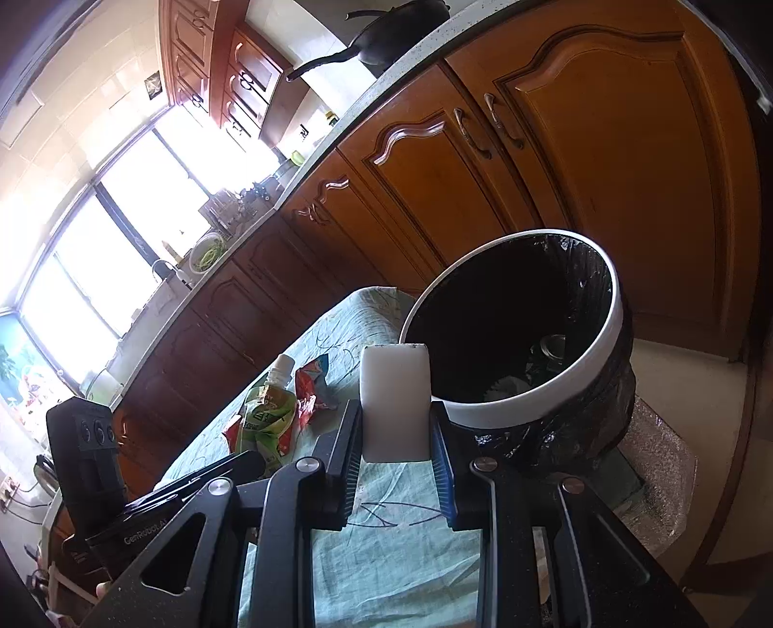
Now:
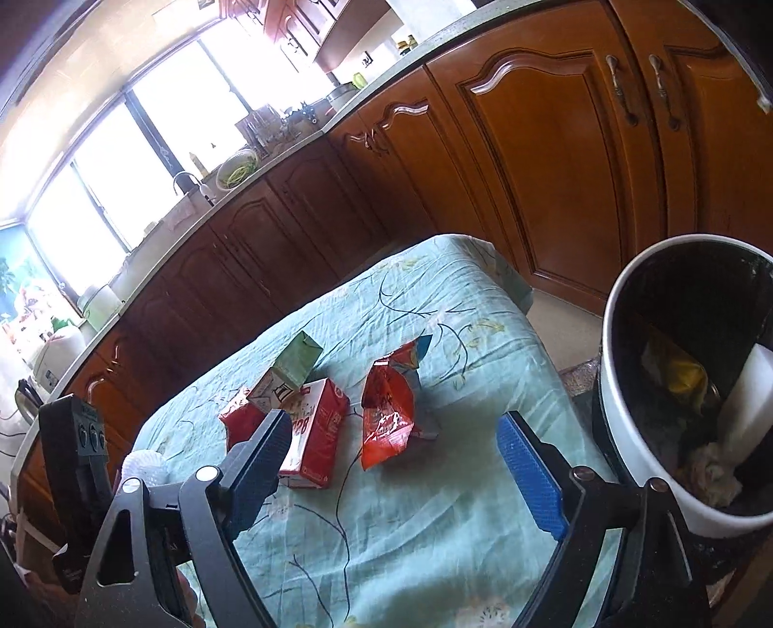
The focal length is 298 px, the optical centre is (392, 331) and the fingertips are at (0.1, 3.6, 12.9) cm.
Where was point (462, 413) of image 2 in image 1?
[347, 392]
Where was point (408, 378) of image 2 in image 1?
[315, 378]
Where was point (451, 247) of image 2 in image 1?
[357, 299]
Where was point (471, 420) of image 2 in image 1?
[351, 394]
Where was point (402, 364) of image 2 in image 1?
[307, 370]
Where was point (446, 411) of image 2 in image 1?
[339, 393]
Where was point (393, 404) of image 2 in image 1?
[307, 391]
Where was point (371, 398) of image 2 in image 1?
[300, 393]
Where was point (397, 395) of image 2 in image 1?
[306, 385]
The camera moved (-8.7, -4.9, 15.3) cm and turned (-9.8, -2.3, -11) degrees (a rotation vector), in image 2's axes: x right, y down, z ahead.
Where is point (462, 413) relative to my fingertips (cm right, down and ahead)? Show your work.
In image 1: (347, 392)
Lens distortion: small
With the camera's turn undone = (347, 392) rotated by (9.8, 2.3, 11) degrees = (354, 332)
Parallax in x = 354 - 462 = -108 px
Pixels from centre = 354 - 392 = -38 px
Depth = (focal length * move right - pixels from centre * move ahead) / parallax = (298 * (-8.7) - (-38) * 15.3) / (-108) = (-2592.6 - (-581.4)) / (-108) = -2011.2 / (-108) = 18.6 cm
Right of the camera ~ 4.5 cm
Down from the camera ~ 5.3 cm
From the fingertips = (right, down, depth) - fingertips = (4.5, 5.3, 18.6) - (0.1, 3.6, 12.9) = (4.4, 1.7, 5.7) cm
Would closing now pinch that exact spot? no
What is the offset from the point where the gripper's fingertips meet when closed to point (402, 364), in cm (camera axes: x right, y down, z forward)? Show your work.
In image 1: (307, 370)
Lens distortion: small
With the camera's turn undone = (307, 370) rotated by (9.8, 2.3, 11) degrees = (319, 303)
Parallax in x = 319 - 402 = -83 px
Pixels from centre = 319 - 392 = -73 px
Depth = (focal length * move right - pixels from centre * move ahead) / parallax = (298 * (-8.7) - (-73) * 15.3) / (-83) = (-2592.6 - (-1116.9)) / (-83) = -1475.7 / (-83) = 17.8 cm
Right of the camera = (x - centre x) * depth / focal length = (402 - 392) * 17.8 / 298 = 0.6 cm
Down from the camera = (y - centre y) * depth / focal length = (364 - 331) * 17.8 / 298 = 2.0 cm
From the fingertips = (right, down, depth) - fingertips = (0.6, 2.0, 17.8) - (0.1, 3.6, 12.9) = (0.5, -1.6, 4.9) cm
Would closing now pinch that exact spot? no
